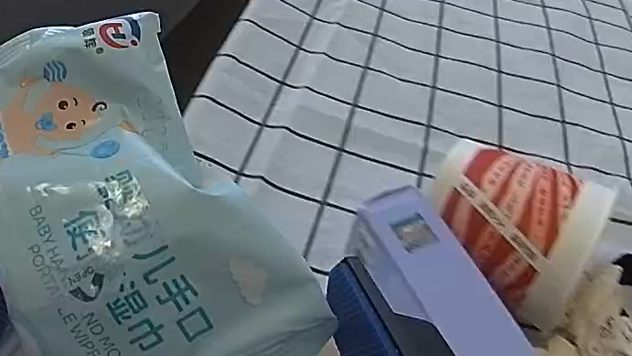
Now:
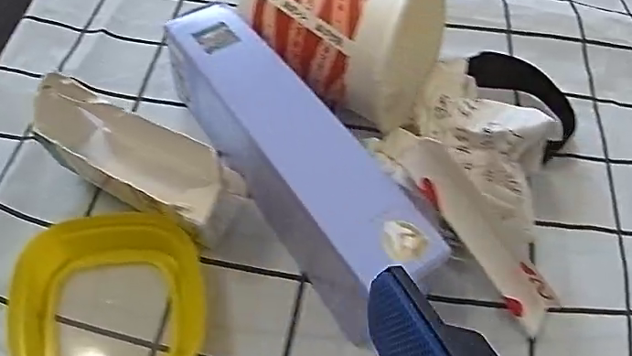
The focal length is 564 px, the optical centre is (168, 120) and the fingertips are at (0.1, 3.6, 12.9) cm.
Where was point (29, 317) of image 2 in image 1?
out of view
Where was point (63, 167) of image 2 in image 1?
[231, 341]
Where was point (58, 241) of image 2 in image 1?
out of view
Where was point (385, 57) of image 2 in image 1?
[574, 281]
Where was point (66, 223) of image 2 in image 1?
out of view
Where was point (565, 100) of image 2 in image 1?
out of view
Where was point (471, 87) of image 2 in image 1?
[620, 297]
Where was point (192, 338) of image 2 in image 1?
out of view
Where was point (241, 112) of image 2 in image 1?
[435, 317]
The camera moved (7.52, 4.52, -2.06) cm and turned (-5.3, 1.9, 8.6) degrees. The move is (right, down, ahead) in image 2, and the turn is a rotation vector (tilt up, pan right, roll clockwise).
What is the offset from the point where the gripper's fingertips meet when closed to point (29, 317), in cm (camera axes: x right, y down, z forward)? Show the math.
Match in image 1: out of view, so can't triangulate
Depth ≈ 19.7 cm
Right of the camera ≈ -5.2 cm
Down from the camera ≈ 7.4 cm
Offset = (right, down, depth) - fingertips = (-5.2, 7.4, 19.7) - (0.1, 3.6, 12.9) = (-5.3, 3.8, 6.8) cm
Between the fingers? no
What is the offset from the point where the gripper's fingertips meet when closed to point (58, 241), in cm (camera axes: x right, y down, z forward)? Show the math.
Match in image 1: out of view, so can't triangulate
Depth ≈ 21.3 cm
Right of the camera ≈ -4.3 cm
Down from the camera ≈ 4.7 cm
Offset = (right, down, depth) - fingertips = (-4.3, 4.7, 21.3) - (0.1, 3.6, 12.9) = (-4.4, 1.1, 8.4) cm
Between the fingers? no
